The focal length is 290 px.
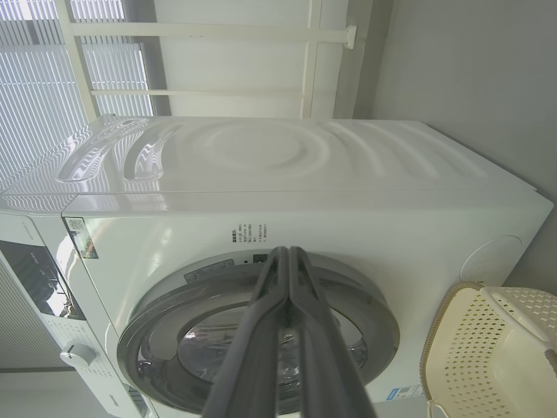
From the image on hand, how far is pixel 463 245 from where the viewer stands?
431 mm

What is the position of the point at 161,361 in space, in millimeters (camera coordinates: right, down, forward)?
(-207, 269, 477)

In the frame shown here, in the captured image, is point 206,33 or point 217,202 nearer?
point 217,202

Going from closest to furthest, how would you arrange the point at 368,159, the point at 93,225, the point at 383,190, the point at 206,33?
the point at 93,225 < the point at 383,190 < the point at 368,159 < the point at 206,33

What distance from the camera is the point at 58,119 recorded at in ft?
4.26

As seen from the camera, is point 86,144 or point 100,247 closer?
point 100,247

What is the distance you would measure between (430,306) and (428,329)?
0.222 ft

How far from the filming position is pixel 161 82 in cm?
122.1

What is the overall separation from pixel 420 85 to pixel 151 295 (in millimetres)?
868

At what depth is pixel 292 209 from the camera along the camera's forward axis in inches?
15.48

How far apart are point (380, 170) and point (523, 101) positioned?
28.6cm

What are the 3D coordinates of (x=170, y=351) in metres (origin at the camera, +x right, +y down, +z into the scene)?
(-0.193, 0.253, 0.483)

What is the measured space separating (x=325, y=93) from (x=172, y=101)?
0.67 metres

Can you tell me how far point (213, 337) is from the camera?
19.42 inches

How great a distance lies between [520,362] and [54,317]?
0.82 metres

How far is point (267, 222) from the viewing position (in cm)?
38.3

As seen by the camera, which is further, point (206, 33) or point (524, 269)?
point (206, 33)

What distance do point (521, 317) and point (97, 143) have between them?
79.0cm

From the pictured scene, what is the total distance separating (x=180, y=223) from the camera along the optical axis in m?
0.37

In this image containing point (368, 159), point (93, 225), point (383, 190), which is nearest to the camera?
point (93, 225)

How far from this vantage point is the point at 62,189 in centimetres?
41.9

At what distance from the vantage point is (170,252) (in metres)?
0.39

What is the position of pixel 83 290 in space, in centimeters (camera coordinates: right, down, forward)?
(-30.0, 12.5, 42.3)
